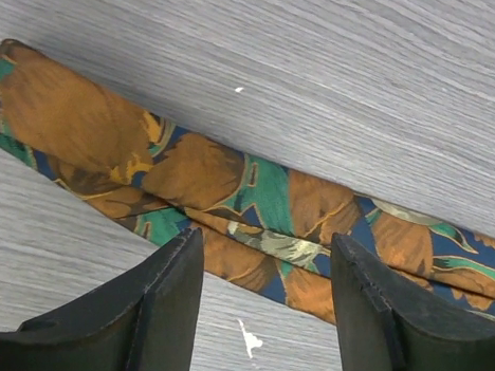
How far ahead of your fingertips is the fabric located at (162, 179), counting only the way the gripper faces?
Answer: around 0.046 m
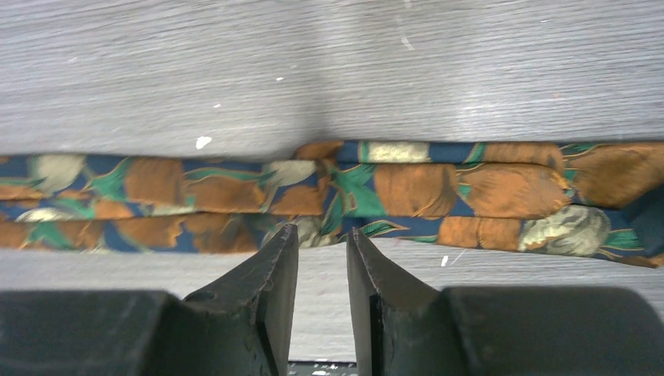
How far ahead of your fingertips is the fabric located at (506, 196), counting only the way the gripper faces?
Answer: around 0.046 m
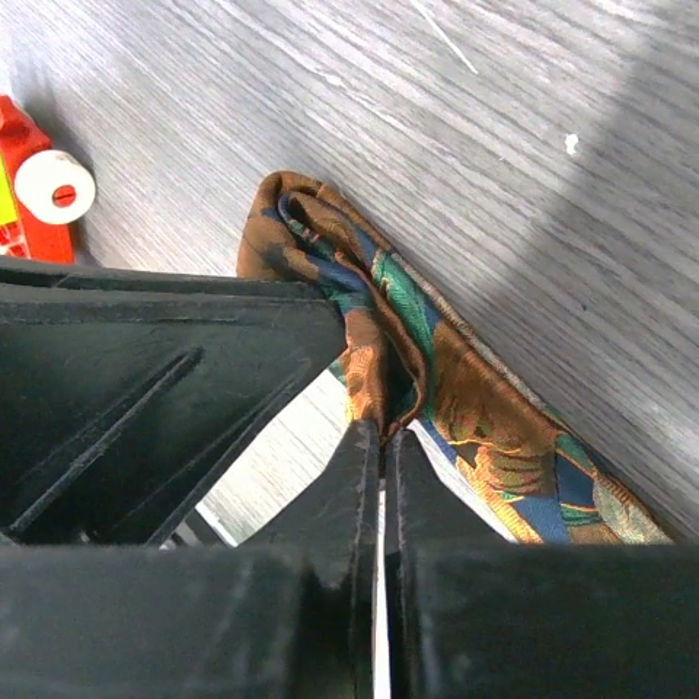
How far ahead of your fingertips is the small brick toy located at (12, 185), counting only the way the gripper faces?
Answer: around 0.126 m
